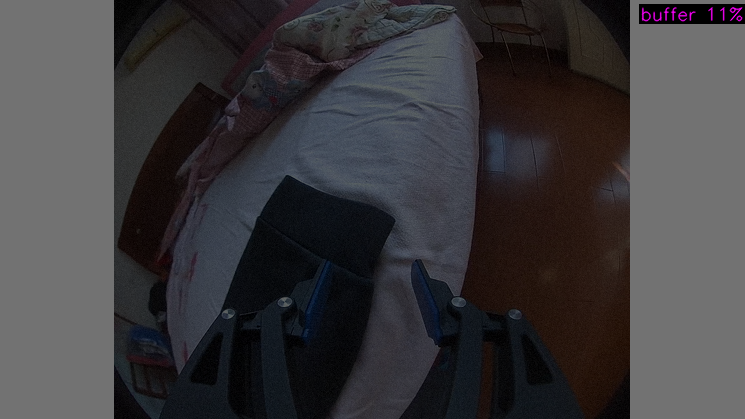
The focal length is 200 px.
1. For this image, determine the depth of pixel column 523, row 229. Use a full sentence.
The camera is separated from pixel column 523, row 229 by 47.9 cm.
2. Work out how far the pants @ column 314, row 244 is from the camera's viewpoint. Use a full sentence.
From the viewpoint of this photo, the pants @ column 314, row 244 are 14.9 cm away.
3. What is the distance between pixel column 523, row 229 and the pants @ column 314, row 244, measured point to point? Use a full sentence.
Pixel column 523, row 229 and the pants @ column 314, row 244 are 60.4 cm apart.
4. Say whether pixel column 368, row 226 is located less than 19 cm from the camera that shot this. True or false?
True
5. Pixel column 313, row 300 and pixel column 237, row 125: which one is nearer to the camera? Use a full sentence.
Weighing pixel column 313, row 300 against pixel column 237, row 125 for camera distance, the nearer is pixel column 313, row 300.
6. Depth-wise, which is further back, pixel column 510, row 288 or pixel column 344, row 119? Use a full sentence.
Out of pixel column 510, row 288 and pixel column 344, row 119, the one further from the camera is pixel column 510, row 288.
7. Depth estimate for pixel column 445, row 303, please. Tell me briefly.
The depth of pixel column 445, row 303 is 7.8 cm.
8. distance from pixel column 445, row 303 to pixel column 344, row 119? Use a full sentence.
Going straight from pixel column 445, row 303 to pixel column 344, row 119 covers 25.2 cm.
